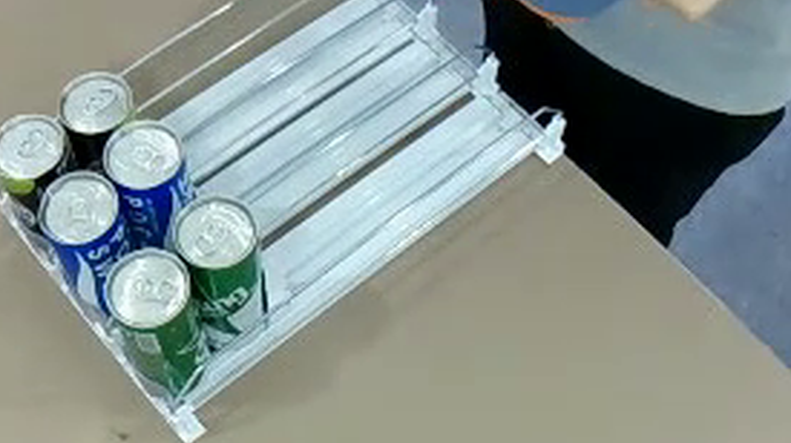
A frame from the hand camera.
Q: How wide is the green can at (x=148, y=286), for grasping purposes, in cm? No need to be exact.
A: around 5 centimeters
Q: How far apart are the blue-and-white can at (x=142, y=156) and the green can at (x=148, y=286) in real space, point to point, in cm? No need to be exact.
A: around 9 centimeters
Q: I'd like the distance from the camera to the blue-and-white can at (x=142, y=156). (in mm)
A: around 640 millimeters
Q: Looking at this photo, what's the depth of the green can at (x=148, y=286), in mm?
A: around 607 millimeters
